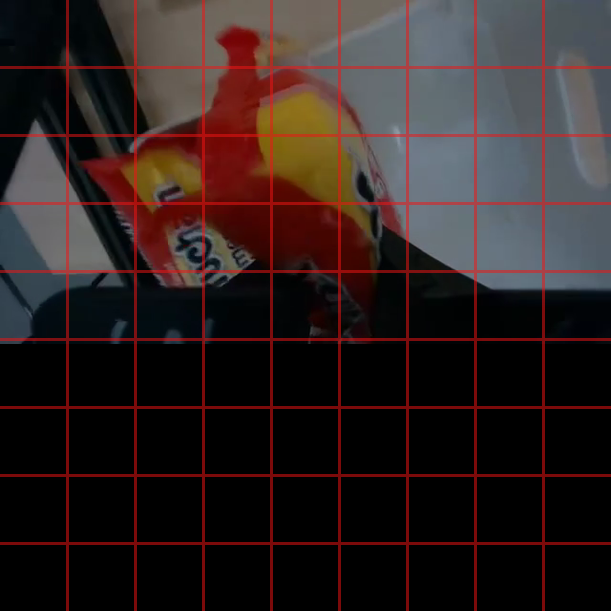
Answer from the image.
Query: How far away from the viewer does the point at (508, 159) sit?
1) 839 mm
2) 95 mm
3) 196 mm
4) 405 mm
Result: 3) 196 mm
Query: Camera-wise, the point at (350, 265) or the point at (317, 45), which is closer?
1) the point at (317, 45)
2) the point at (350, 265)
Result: 2) the point at (350, 265)
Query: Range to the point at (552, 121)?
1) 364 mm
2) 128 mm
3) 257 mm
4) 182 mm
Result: 4) 182 mm
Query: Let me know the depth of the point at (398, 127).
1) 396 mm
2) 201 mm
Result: 2) 201 mm
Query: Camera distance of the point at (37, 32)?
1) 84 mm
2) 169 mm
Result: 2) 169 mm
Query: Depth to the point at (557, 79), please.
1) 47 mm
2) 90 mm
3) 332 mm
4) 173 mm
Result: 4) 173 mm
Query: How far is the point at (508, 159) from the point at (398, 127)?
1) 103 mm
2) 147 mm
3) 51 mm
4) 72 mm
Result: 4) 72 mm
